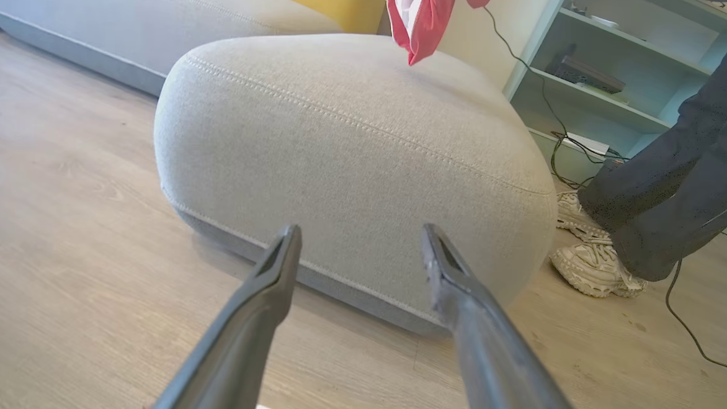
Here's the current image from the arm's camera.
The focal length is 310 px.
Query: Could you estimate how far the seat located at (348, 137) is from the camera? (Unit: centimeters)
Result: Approx. 35.4 cm
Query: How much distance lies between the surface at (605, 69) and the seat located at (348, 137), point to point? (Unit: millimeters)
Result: Approx. 1696 mm
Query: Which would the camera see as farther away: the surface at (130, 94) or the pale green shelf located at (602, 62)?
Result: The pale green shelf located at (602, 62)
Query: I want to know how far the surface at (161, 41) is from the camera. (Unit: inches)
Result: Approx. 31.6 in
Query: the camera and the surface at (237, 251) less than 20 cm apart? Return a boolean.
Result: False
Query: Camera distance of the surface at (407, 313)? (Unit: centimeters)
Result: Approx. 44.7 cm
